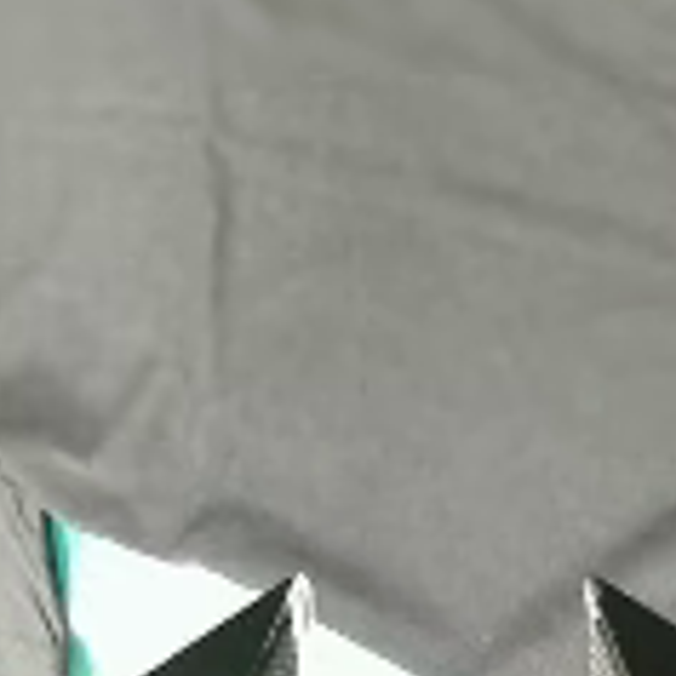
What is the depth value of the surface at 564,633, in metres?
0.360 metres

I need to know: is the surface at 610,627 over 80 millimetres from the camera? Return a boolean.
True

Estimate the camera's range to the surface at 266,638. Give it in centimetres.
14.3 centimetres

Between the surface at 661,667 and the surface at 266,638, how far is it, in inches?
1.7 inches

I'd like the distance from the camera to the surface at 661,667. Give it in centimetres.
13.0 centimetres

